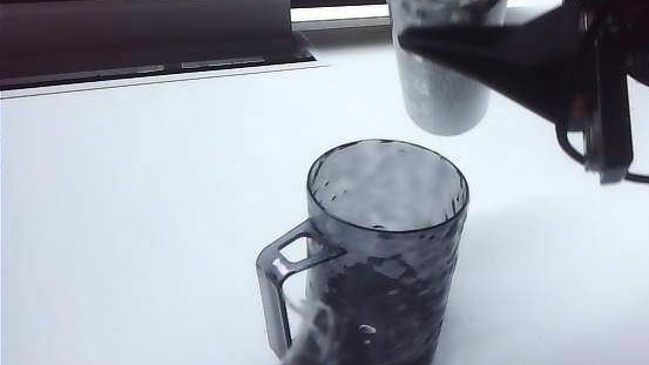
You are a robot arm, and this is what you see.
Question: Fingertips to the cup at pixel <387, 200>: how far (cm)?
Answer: Something like 20.0cm.

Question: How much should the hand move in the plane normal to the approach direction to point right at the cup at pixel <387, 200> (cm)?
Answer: Move 0.9cm right and 10.3cm down.

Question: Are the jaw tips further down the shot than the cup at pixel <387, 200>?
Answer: Yes.

